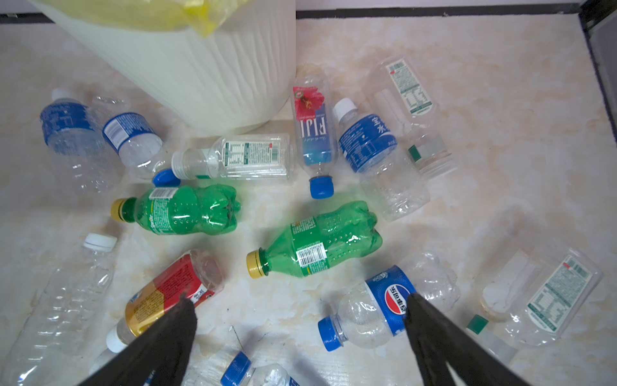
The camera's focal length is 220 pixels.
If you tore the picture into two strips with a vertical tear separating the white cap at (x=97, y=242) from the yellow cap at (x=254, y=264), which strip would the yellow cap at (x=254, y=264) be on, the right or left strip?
right
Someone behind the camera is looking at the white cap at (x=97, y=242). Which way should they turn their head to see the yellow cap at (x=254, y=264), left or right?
right
